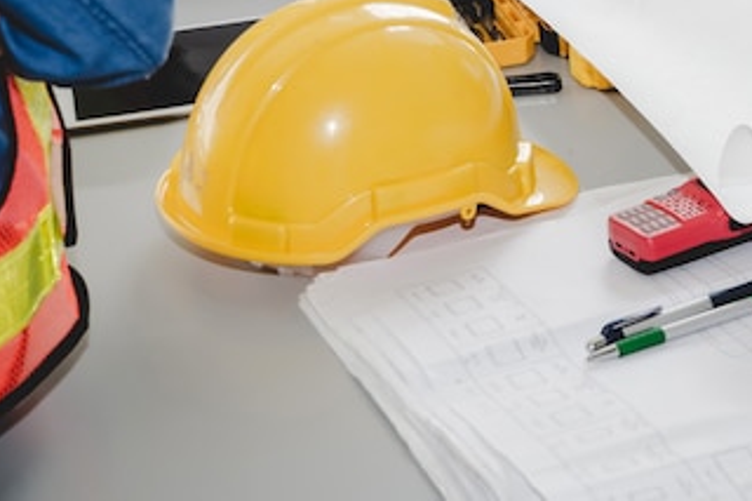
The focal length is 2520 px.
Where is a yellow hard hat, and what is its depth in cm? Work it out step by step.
Location: (348, 130)
Edges: (160, 177), (508, 102)
Apparent span = √((508 - 160)² + (177 - 102)²) = 356 px
Real span ≈ 25.8 cm
Distance from the camera = focal length · real span / apparent span = 2520 · 25.8 / 356 = 182.6 cm
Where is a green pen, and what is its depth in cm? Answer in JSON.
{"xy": [696, 323], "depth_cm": 174.0}
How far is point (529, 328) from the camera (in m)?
1.748
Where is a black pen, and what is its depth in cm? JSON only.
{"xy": [680, 311], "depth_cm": 174.7}
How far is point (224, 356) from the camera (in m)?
1.748
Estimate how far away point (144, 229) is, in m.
1.883
